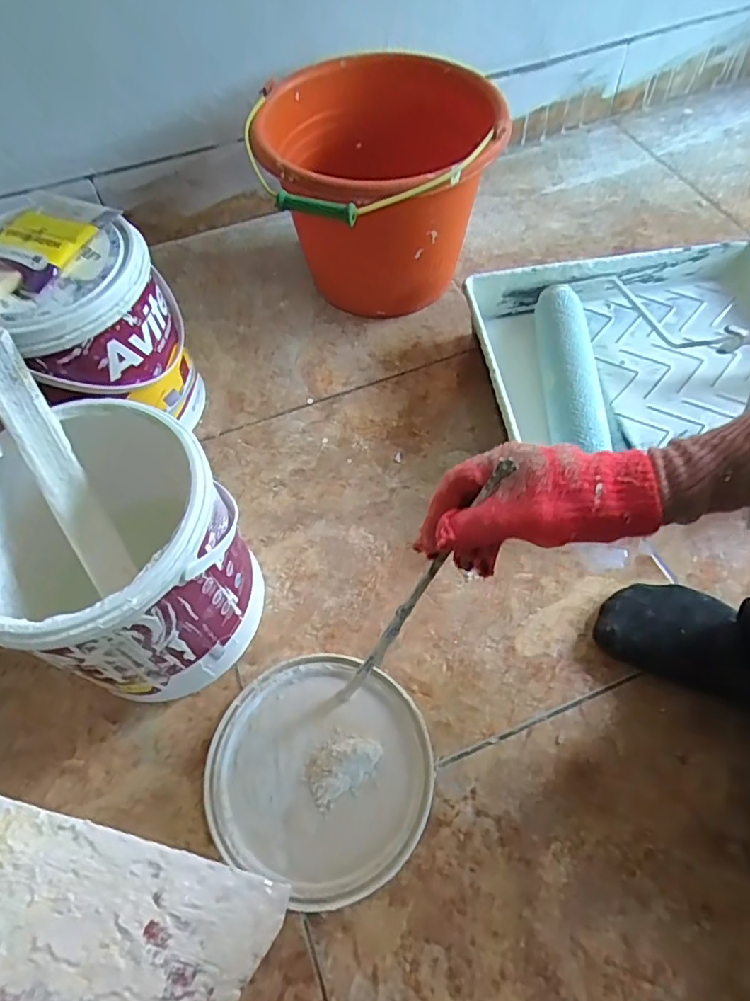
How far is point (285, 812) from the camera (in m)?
0.44
